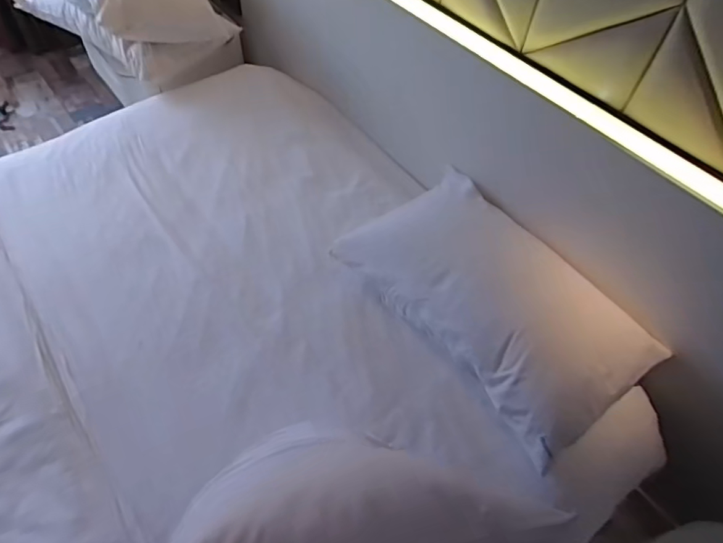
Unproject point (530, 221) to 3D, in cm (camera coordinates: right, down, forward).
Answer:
(47.0, -13.8, 135.6)

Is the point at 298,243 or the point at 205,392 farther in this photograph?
the point at 298,243

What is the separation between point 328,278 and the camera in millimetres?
1332

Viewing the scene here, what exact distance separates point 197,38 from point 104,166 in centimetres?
64.7

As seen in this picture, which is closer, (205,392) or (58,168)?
(205,392)

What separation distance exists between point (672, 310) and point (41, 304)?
5.047 feet

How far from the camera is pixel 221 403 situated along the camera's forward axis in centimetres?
112.0

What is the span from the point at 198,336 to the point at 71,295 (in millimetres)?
369

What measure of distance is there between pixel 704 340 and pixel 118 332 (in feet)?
4.536

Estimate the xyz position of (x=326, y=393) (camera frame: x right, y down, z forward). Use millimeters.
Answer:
(-83, 287, 1139)

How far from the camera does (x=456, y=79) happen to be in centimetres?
133.5

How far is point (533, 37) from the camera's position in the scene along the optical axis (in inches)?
48.24

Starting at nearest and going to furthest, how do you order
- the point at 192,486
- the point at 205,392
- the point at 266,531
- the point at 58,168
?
the point at 266,531 → the point at 192,486 → the point at 205,392 → the point at 58,168

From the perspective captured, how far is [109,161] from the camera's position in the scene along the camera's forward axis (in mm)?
1588

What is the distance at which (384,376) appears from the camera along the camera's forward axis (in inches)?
45.42

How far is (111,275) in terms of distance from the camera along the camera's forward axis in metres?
1.316

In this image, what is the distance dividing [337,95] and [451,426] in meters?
1.259

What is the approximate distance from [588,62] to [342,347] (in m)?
0.923

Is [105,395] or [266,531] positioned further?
[105,395]

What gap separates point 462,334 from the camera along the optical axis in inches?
45.38

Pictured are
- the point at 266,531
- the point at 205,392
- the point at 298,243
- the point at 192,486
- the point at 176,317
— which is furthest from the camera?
the point at 298,243

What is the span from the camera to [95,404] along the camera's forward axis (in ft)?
3.587

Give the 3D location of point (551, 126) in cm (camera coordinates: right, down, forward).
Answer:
(43.4, -33.2, 111.4)
